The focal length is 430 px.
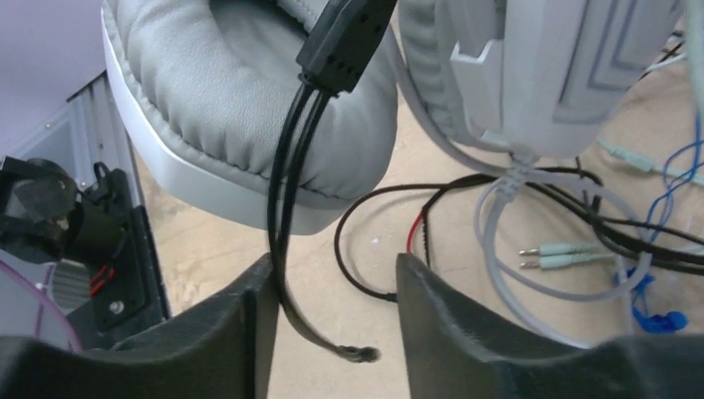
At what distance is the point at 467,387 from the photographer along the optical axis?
0.061 metres

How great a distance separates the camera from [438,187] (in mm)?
381

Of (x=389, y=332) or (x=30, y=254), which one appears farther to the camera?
(x=30, y=254)

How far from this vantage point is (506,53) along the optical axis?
10.5cm

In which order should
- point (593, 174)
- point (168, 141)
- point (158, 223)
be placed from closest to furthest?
point (168, 141) → point (593, 174) → point (158, 223)

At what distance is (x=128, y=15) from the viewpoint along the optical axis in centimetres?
11.3

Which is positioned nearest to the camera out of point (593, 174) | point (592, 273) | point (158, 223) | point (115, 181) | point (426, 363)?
point (426, 363)

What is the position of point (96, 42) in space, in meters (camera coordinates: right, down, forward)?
(-0.362, -0.222, 0.608)

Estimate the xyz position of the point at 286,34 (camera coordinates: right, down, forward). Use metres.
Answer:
(-0.023, -0.058, 0.155)

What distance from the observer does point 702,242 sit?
0.294 m

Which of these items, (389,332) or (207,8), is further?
(389,332)

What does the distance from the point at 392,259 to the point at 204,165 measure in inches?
10.99

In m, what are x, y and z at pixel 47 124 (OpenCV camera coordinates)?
(-0.470, -0.116, 0.657)

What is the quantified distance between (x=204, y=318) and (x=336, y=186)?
53mm

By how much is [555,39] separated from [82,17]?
25.98 inches

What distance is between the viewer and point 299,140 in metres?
0.108

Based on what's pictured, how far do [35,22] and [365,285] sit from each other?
0.552 metres

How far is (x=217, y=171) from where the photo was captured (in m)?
0.112

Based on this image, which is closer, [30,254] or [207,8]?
[207,8]

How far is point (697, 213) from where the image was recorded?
30.2cm

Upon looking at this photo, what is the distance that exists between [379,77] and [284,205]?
0.163ft

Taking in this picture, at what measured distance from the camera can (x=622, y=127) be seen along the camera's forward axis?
0.344 m
